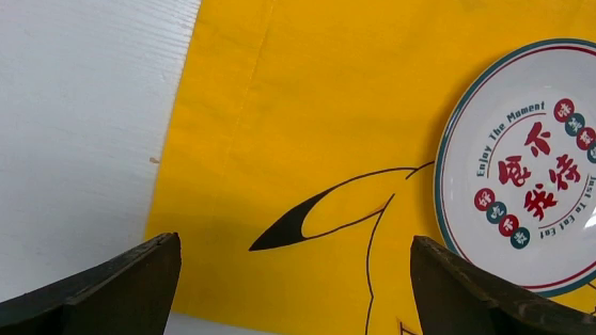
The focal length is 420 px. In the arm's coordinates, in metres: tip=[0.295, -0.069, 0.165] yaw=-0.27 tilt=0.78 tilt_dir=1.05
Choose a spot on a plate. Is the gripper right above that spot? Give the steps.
Plate: at (551, 162)
Where the gripper would land: (251, 193)
Offset right in the image ≈ 0.239 m
Offset up in the image ≈ 0.020 m
Image right, in the arm's axes = (cos(yaw), sin(yaw)) = (cos(-0.27), sin(-0.27)) = (0.964, -0.267)
Image up, in the arm's axes = (-sin(yaw), cos(yaw)) = (0.267, 0.964)
Move = offset right × image right + offset up × image up = 0.239 × (0.964, -0.267) + 0.020 × (0.267, 0.964) = (0.236, -0.045) m
Target = tip + move = (0.295, -0.069) + (0.236, -0.045) = (0.531, -0.114) m
Length of the move = √(0.236² + (-0.045)²) = 0.240 m
Lined up (within 0.02 m)? 0.240 ≥ 0.02, so no
